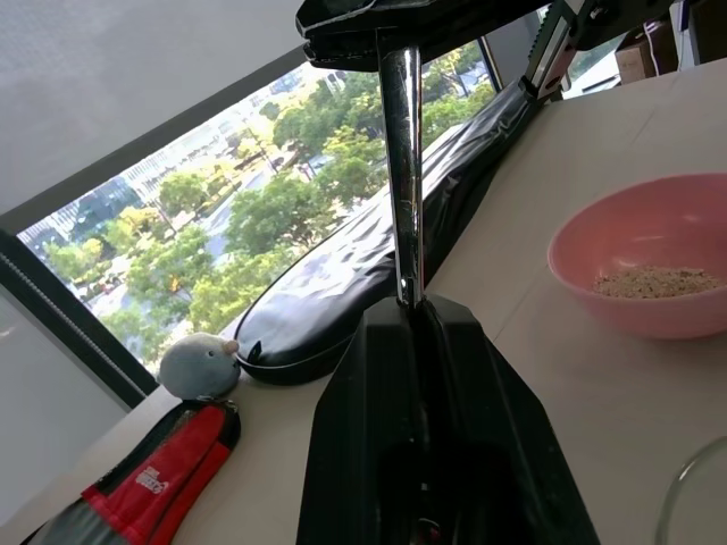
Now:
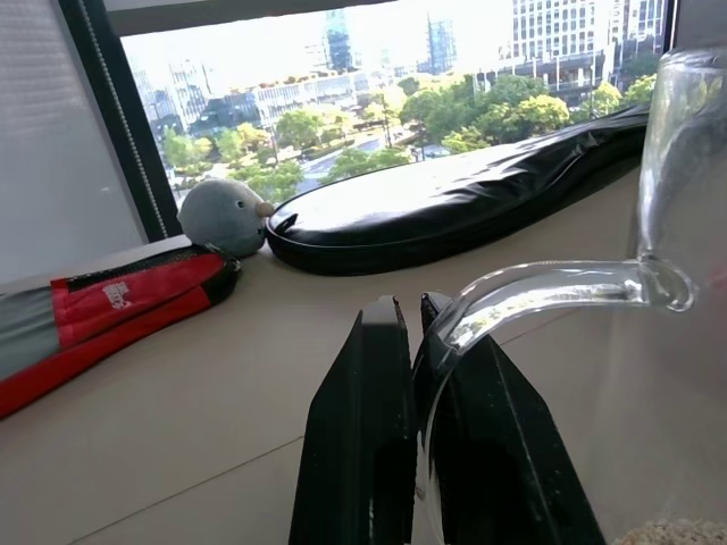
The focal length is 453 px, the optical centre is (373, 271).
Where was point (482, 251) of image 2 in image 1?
hidden
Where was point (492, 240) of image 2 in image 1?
hidden
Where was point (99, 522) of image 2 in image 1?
out of view
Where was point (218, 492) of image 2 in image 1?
out of view
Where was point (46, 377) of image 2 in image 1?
out of view
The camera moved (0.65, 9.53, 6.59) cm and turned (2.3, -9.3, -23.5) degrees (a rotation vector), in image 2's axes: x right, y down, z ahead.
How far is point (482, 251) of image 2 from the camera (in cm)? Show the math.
Match in image 1: hidden, so can't triangulate
Depth ≈ 37.2 cm
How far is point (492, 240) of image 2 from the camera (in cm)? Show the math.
Match in image 1: hidden, so can't triangulate
Depth ≈ 37.6 cm
